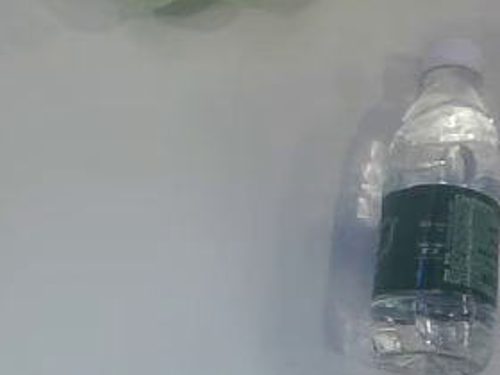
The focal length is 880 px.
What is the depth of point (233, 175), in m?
0.48
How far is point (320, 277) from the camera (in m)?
0.46
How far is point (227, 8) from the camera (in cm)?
51.2
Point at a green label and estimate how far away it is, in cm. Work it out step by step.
Pixel: (440, 234)
Edges: (380, 237), (497, 248)
Size in pixels = sqrt((497 - 380)^2 + (248 - 237)^2) = 118 px
Physical size ≈ 5.6 cm
Distance = focal length * physical size / size in pixels = 880 * 5.6 / 118 = 41.8 cm
